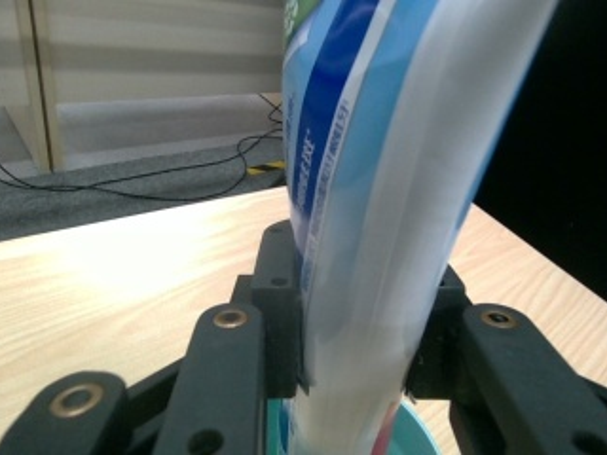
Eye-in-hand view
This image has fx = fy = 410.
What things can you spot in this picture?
A blue and white package, black gripper, teal object, wooden tabletop, black cables
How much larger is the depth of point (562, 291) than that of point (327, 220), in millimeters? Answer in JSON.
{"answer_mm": 385}
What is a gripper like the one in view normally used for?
It is used to grasp and hold objects so they can be picked up and moved.
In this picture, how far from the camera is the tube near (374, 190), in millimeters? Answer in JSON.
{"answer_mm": 60}
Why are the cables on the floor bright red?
They aren't red; they're black.
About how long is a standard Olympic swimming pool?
50 metres
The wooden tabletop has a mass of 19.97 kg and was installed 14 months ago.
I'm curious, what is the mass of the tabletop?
19.97 kg
